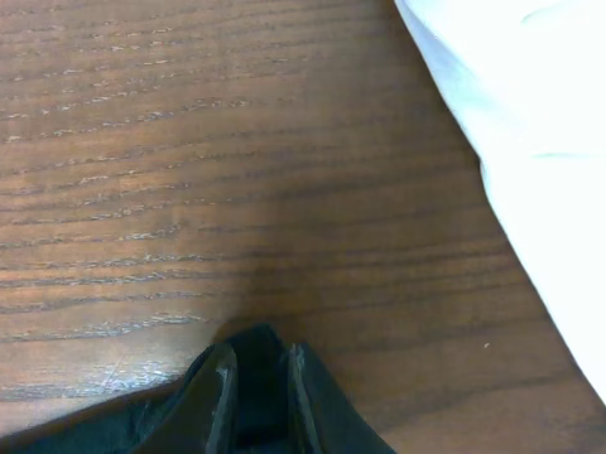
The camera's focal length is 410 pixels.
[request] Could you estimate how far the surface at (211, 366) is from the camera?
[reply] Looking through the camera, the surface at (211, 366) is about 7.9 cm away.
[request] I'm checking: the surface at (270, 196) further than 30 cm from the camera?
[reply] nope
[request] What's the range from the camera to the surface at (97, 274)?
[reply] The range from the camera to the surface at (97, 274) is 12.7 cm.
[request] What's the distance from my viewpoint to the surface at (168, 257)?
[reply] The surface at (168, 257) is at a depth of 12.9 cm.
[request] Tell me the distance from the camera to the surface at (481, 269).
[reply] The depth of the surface at (481, 269) is 13.5 cm.
